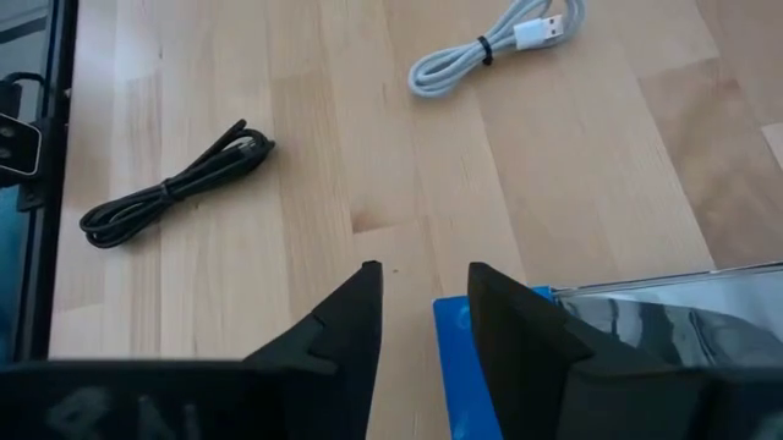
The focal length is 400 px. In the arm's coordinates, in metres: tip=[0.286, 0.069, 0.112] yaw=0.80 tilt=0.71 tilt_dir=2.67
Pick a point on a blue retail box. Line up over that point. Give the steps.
Blue retail box: pixel (461, 367)
Spot straight below the gripper: (450, 306)
Offset right in the picture: about 0.004 m
Offset up in the picture: about -0.021 m
Picture right, in the arm's axes = (cos(yaw), sin(yaw)) = (cos(0.80), sin(0.80)) = (0.697, 0.717)
Picture up, in the arm's axes = (-sin(yaw), cos(yaw)) = (-0.717, 0.697)
Move = offset right * picture right + offset up * picture up = 0.004 * (0.697, 0.717) + (-0.021) * (-0.717, 0.697) = (0.018, -0.012) m
Target = tip + move = (0.286, 0.069) + (0.018, -0.012) = (0.304, 0.057) m
Length of the move = sqrt(0.018^2 + (-0.012)^2) = 0.022 m
Lined up before the move (within 0.02 m)? 0.022 >= 0.02, so no
